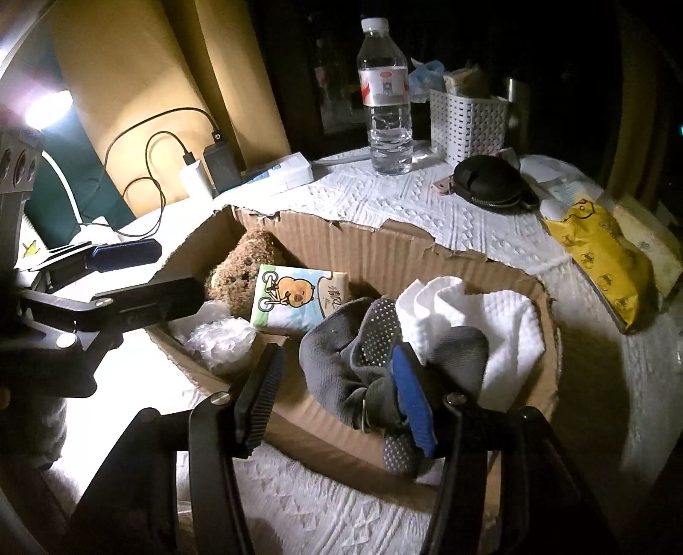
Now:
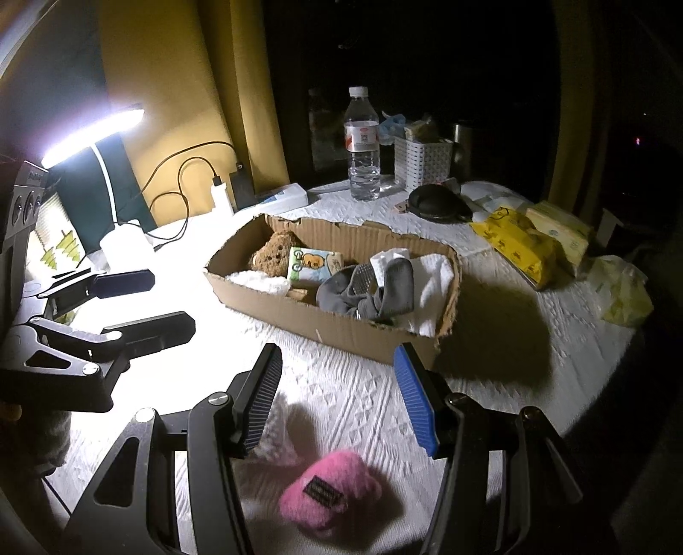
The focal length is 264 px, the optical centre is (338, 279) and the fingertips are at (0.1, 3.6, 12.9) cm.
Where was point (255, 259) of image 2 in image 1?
[213, 280]
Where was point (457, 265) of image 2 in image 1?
[551, 323]
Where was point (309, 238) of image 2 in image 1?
[295, 243]
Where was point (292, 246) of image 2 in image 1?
[263, 262]
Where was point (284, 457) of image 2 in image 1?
out of view
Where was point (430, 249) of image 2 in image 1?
[502, 282]
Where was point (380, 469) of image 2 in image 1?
out of view
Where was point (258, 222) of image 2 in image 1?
[222, 217]
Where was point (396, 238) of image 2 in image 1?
[443, 256]
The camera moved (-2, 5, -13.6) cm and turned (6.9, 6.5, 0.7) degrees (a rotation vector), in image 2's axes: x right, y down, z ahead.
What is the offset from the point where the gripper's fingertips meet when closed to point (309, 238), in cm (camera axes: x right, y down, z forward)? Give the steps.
Same point in image 1: (295, 243)
Lens distortion: small
Without the rotation = (295, 243) rotated by (-6.9, -6.5, -0.7) degrees = (264, 275)
Disparity in x = 264 - 309 = -45 px
Pixels from centre = 264 - 338 = -74 px
Depth = (focal length * move right - pixels from centre * move ahead) / disparity = (264 * (-2) - (-74) * (-13.6)) / (-45) = (-528 - 1006.4) / (-45) = -1534.4 / (-45) = 34.1 cm
Right of the camera = (x - centre x) * depth / focal length = (309 - 338) * 34.1 / 264 = -3.7 cm
Down from the camera = (y - centre y) * depth / focal length = (238 - 279) * 34.1 / 264 = -5.3 cm
From the fingertips = (right, down, depth) - fingertips = (-3.7, -5.3, 34.1) - (0.1, 3.6, 12.9) = (-3.8, -8.9, 21.2) cm
Between the fingers? no
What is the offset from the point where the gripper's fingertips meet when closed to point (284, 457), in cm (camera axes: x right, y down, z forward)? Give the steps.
Same point in image 1: out of view, so can't triangulate
Estimated depth: about 16.3 cm
Right of the camera: about -4.1 cm
Down from the camera: about 13.5 cm
From the fingertips = (right, down, depth) - fingertips = (-4.1, 13.5, 16.3) - (0.1, 3.6, 12.9) = (-4.2, 9.9, 3.4) cm
Between the fingers? no
